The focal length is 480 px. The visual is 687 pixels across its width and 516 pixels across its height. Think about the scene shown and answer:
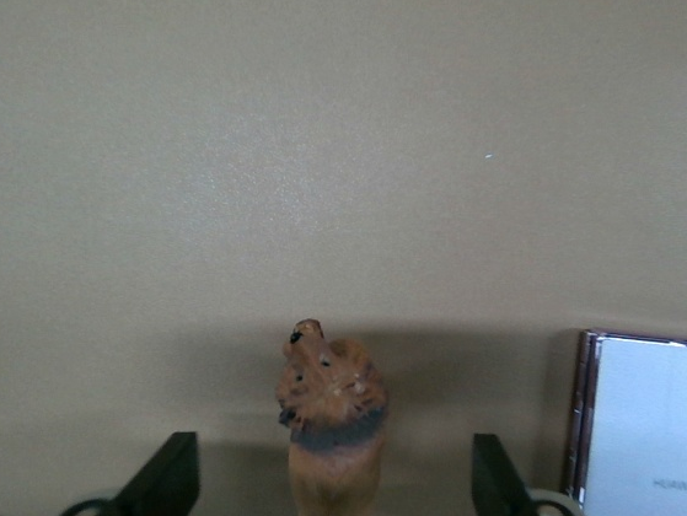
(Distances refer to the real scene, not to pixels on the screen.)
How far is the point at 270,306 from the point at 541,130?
5.27 inches

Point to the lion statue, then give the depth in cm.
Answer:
[332, 437], 13.3 cm

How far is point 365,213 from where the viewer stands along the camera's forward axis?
0.644 feet

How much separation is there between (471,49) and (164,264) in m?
0.154

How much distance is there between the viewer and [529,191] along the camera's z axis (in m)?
0.195

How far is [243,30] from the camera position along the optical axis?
7.75 inches

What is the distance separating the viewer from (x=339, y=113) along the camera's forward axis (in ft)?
0.645

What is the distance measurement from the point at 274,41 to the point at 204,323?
0.119 metres

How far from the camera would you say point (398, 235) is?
196 millimetres

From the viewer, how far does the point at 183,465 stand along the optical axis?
14.1 cm

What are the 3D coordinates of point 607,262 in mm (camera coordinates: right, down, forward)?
(112, 2, 195)

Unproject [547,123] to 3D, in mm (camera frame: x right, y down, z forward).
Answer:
(85, -56, 195)

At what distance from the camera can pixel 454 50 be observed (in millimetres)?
196

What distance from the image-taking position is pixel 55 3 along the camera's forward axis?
0.647ft

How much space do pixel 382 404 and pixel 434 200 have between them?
9.2 centimetres
